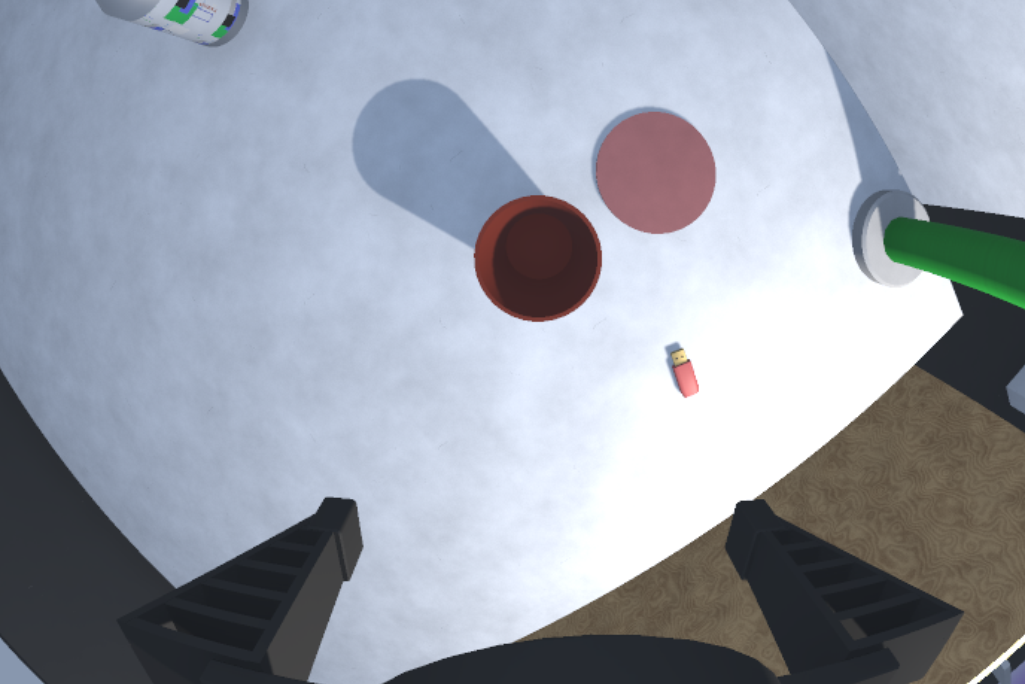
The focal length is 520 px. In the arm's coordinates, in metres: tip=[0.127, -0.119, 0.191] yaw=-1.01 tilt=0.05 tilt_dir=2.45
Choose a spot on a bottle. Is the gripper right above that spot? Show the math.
Bottle: at (173, 3)
Where the gripper would land: (547, 316)
Gap right in the image ≈ -0.284 m
Gap up in the image ≈ 0.244 m
Image right, in the arm's axes = (cos(yaw), sin(yaw)) = (cos(-1.01), sin(-1.01)) = (0.532, -0.847)
Image up, in the arm's axes = (-sin(yaw), cos(yaw)) = (0.847, 0.532)
Move = gap right * image right + gap up * image up = -0.284 * (0.532, -0.847) + 0.244 * (0.847, 0.532) = (0.056, 0.370) m
Target = tip + move = (0.127, -0.119) + (0.056, 0.370) = (0.183, 0.251) m
Distance to move = sqrt(0.056^2 + 0.370^2) = 0.374 m
Lined up (within 0.02 m)? 0.374 >= 0.02, so no
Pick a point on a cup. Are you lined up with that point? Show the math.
Cup: at (538, 258)
Where the gripper would land: (547, 316)
Gap right in the image ≈ -0.007 m
Gap up in the image ≈ 0.029 m
Image right, in the arm's axes = (cos(yaw), sin(yaw)) = (cos(-1.01), sin(-1.01)) = (0.532, -0.847)
Image up, in the arm's axes = (-sin(yaw), cos(yaw)) = (0.847, 0.532)
Move = gap right * image right + gap up * image up = -0.007 * (0.532, -0.847) + 0.029 * (0.847, 0.532) = (0.021, 0.021) m
Target = tip + move = (0.127, -0.119) + (0.021, 0.021) = (0.148, -0.098) m
Distance to move = sqrt(0.021^2 + 0.021^2) = 0.030 m
Lined up (within 0.02 m)? 0.030 >= 0.02, so no
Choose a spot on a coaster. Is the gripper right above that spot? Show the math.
Coaster: at (656, 172)
Where the gripper would land: (547, 316)
Gap right in the image ≈ 0.086 m
Gap up in the image ≈ 0.103 m
Image right, in the arm's axes = (cos(yaw), sin(yaw)) = (cos(-1.01), sin(-1.01)) = (0.532, -0.847)
Image up, in the arm's axes = (-sin(yaw), cos(yaw)) = (0.847, 0.532)
Move = gap right * image right + gap up * image up = 0.086 * (0.532, -0.847) + 0.103 * (0.847, 0.532) = (0.133, -0.018) m
Target = tip + move = (0.127, -0.119) + (0.133, -0.018) = (0.260, -0.137) m
Distance to move = sqrt(0.133^2 + (-0.018)^2) = 0.134 m
Lined up (within 0.02 m)? 0.134 >= 0.02, so no
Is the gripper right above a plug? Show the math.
Plug: at (684, 373)
Where the gripper would land: (547, 316)
Gap right in the image ≈ 0.122 m
Gap up in the image ≈ -0.064 m
Image right, in the arm's axes = (cos(yaw), sin(yaw)) = (cos(-1.01), sin(-1.01)) = (0.532, -0.847)
Image up, in the arm's axes = (-sin(yaw), cos(yaw)) = (0.847, 0.532)
Move = gap right * image right + gap up * image up = 0.122 * (0.532, -0.847) + (-0.064) * (0.847, 0.532) = (0.011, -0.137) m
Target = tip + move = (0.127, -0.119) + (0.011, -0.137) = (0.138, -0.256) m
Distance to move = sqrt(0.011^2 + (-0.137)^2) = 0.137 m
Lined up (within 0.02 m)? 0.137 >= 0.02, so no
